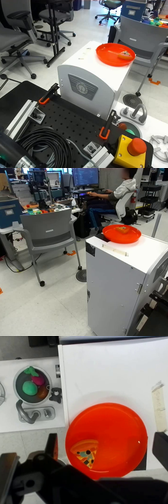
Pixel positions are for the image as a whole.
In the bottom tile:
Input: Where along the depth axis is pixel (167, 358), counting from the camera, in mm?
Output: 381 millimeters
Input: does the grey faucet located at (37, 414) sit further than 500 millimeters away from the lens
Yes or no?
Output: Yes
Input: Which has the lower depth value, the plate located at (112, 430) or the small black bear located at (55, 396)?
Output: The plate
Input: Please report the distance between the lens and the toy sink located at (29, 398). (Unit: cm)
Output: 75.5 centimeters
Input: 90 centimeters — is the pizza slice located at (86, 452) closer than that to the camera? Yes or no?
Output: Yes
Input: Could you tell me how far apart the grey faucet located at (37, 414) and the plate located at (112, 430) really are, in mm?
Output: 427 millimeters
